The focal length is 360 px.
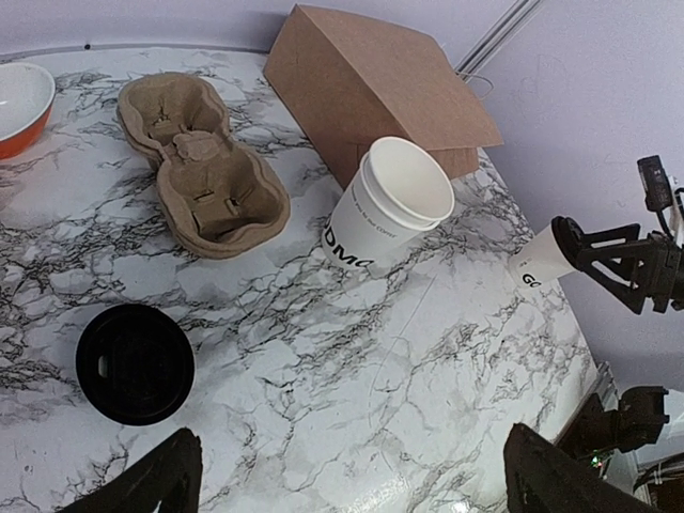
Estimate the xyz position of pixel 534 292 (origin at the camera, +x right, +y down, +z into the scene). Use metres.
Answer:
(0.314, 0.049, 0.553)

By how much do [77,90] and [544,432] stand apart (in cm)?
74.6

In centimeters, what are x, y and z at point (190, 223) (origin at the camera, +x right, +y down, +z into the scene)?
(-12.1, -3.0, 25.8)

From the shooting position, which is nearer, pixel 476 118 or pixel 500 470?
pixel 500 470

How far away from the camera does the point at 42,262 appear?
0.227m

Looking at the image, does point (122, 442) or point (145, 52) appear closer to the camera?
point (122, 442)

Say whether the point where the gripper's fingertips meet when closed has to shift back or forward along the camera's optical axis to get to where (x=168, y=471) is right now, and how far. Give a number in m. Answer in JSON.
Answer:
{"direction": "back", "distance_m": 0.020}

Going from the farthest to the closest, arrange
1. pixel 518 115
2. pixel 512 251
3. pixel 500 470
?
pixel 518 115, pixel 512 251, pixel 500 470

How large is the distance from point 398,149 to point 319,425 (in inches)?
10.00

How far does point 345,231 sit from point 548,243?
1.044 ft

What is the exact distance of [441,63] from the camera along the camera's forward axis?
51.4cm

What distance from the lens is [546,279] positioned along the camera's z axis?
0.499 meters

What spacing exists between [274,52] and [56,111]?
0.947 feet

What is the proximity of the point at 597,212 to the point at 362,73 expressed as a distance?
53.8 centimetres

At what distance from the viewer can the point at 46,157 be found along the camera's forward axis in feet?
0.854

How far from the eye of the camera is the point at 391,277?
406mm

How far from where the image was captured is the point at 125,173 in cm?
30.0

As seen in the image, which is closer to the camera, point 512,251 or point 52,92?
point 52,92

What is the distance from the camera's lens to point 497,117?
72.5 centimetres

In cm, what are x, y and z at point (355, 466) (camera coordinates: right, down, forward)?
(0.6, 18.0, 28.6)

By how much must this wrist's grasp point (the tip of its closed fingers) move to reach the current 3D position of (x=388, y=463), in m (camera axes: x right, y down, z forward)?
(0.036, 0.134, 0.209)

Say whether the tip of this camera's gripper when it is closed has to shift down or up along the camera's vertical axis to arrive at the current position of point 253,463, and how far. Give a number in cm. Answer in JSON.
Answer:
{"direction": "down", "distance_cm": 10.5}

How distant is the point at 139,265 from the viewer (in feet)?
0.898

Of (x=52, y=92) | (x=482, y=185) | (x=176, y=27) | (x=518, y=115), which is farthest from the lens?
(x=518, y=115)

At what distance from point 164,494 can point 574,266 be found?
53.0cm

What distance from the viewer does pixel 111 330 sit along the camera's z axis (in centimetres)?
22.7

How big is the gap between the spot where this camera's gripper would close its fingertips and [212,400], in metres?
0.204
